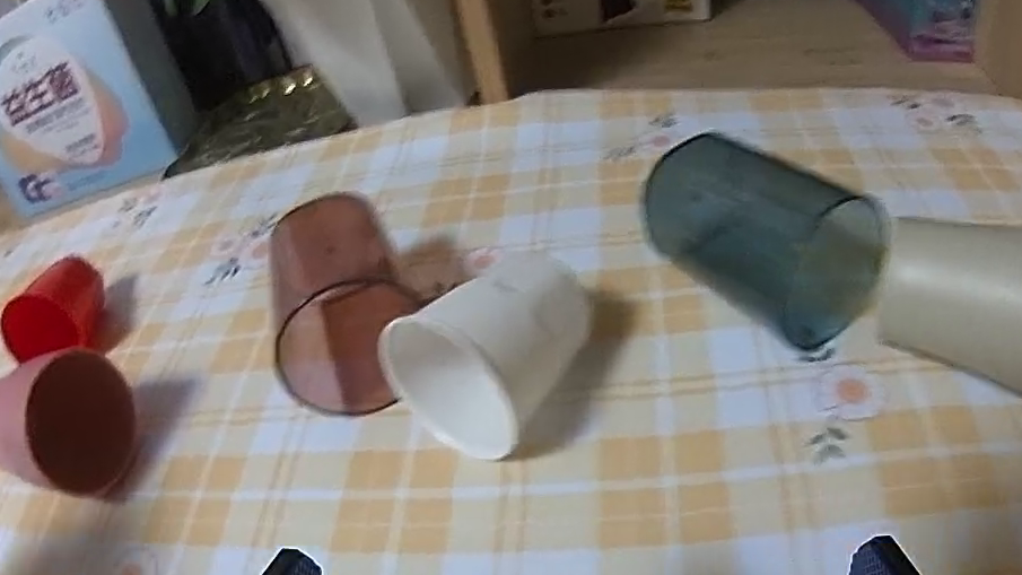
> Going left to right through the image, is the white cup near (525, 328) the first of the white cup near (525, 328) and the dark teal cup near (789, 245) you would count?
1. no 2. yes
2
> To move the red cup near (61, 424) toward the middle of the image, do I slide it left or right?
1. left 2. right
2
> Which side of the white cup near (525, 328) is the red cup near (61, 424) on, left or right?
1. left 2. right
1
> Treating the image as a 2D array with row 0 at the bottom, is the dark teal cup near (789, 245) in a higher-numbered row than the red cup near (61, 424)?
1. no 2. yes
2
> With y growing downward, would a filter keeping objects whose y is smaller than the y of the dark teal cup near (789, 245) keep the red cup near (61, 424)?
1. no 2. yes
1
